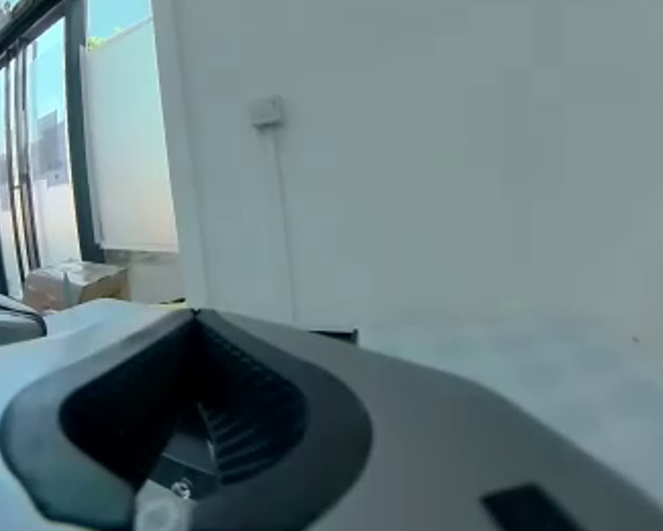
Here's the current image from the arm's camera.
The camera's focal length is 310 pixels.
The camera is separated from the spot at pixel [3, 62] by 113.8 centimetres.
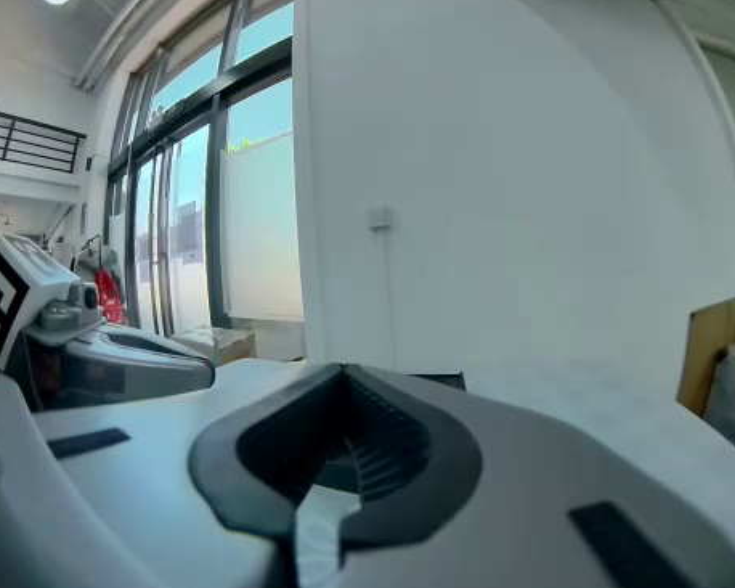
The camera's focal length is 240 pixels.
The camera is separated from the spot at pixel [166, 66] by 163.3 centimetres.
